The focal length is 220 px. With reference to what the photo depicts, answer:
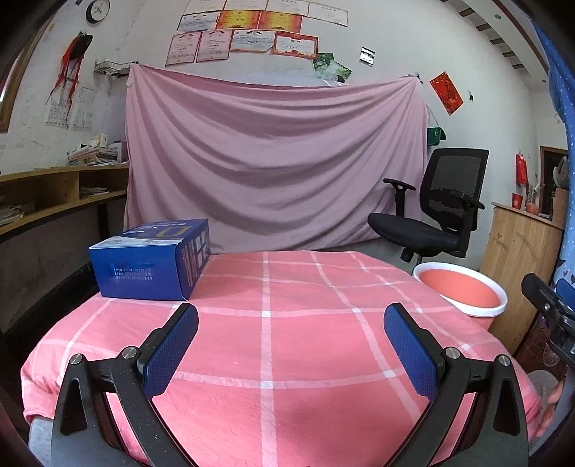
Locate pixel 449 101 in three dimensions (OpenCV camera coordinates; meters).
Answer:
(1.317, -1.154, 1.149)

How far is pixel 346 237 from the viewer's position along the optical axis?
127.6cm

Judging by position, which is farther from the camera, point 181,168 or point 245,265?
point 181,168

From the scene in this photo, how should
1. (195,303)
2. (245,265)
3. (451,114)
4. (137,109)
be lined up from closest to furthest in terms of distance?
1. (195,303)
2. (245,265)
3. (137,109)
4. (451,114)

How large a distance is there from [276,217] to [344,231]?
0.405 meters

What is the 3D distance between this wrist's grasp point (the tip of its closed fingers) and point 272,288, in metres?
0.185

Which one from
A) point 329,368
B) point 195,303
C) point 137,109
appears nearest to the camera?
point 329,368

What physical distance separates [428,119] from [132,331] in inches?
68.85

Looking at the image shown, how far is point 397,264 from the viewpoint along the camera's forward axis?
1.478m

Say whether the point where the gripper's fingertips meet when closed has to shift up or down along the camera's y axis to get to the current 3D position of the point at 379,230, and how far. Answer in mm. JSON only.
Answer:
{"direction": "up", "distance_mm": 96}

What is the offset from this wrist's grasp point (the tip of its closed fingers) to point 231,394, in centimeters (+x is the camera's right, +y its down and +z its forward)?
(-4.2, 7.8, 0.1)

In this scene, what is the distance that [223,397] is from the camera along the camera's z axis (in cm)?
12.8

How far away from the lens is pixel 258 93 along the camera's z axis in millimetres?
981

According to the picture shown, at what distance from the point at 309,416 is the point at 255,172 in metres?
1.110

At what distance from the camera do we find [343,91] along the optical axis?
1045mm

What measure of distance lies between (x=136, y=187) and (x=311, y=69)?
119.2 centimetres

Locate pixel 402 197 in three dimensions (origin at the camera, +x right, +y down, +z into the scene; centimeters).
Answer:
(68.0, -26.9, 117.4)

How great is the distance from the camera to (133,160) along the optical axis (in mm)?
891

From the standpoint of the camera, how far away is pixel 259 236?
3.916 feet

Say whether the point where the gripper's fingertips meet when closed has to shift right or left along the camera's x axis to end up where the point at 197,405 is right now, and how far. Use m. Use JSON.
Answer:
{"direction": "left", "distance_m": 0.064}

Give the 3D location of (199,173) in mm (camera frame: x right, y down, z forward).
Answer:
(-458, -360, 1039)

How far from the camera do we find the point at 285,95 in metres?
1.008

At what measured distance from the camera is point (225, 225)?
1.146 metres

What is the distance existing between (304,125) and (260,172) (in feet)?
1.183

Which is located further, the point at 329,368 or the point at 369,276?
the point at 369,276

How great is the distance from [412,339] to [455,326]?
23.5 centimetres

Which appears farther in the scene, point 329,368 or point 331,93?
point 331,93
